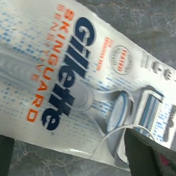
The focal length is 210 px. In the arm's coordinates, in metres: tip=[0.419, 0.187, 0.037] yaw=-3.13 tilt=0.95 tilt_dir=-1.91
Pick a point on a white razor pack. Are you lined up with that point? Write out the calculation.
White razor pack: at (55, 77)
Spot straight below the gripper: (68, 133)
Gap right in the image ≈ -0.011 m
Gap up in the image ≈ 0.038 m
Image right, in the arm's axes = (cos(yaw), sin(yaw)) = (cos(-3.13), sin(-3.13)) = (-1.000, -0.012)
Image up, in the arm's axes = (-sin(yaw), cos(yaw)) = (0.012, -1.000)
Move = gap right * image right + gap up * image up = -0.011 * (-1.000, -0.012) + 0.038 * (0.012, -1.000) = (0.011, -0.038) m
Goal = tip + move = (0.419, 0.187) + (0.011, -0.038) = (0.430, 0.149) m
Distance to move = sqrt(0.011^2 + (-0.038)^2) = 0.040 m
Lined up (within 0.02 m)? 0.040 >= 0.02, so no
